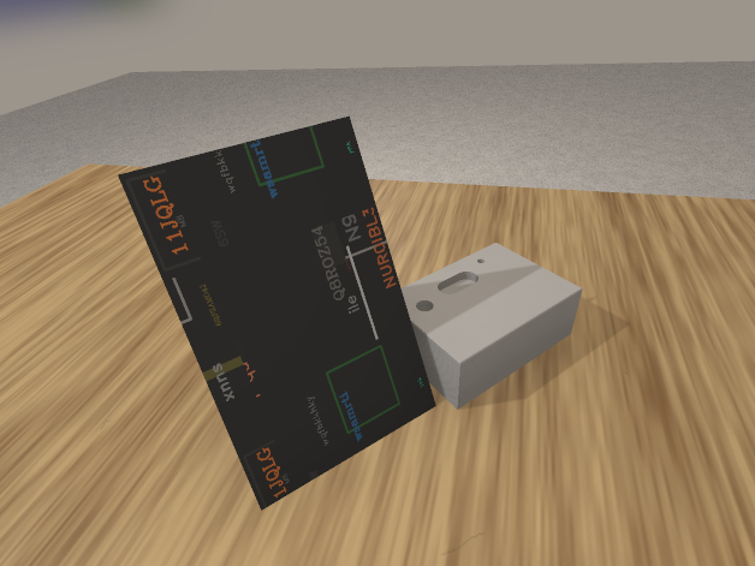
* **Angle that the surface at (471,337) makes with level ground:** 0 degrees
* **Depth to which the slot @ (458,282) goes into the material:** 0.6 centimeters
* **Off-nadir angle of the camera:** 53 degrees
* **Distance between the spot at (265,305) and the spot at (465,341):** 10.2 centimeters
